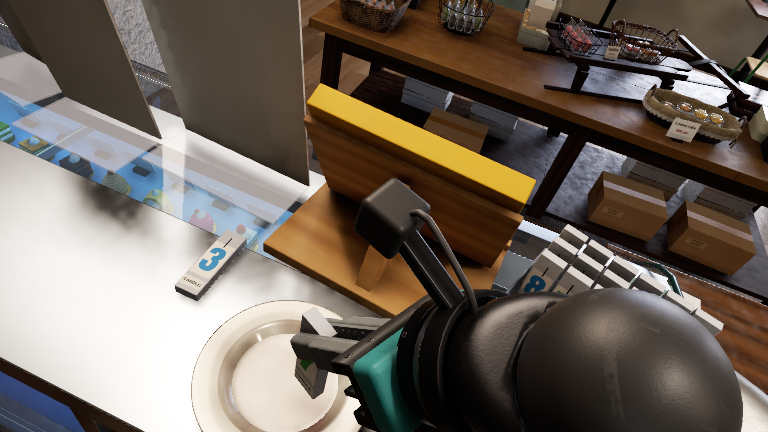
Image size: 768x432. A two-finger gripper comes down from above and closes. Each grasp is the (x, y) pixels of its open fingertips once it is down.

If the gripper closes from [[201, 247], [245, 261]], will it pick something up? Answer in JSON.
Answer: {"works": true}

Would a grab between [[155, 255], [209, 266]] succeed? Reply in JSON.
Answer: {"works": false, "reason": "finger_hits_object"}

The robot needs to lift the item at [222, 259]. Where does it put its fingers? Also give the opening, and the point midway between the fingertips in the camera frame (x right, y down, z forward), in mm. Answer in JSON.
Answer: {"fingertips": [[194, 257], [232, 274]], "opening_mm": 50, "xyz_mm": [-193, 56, 536]}

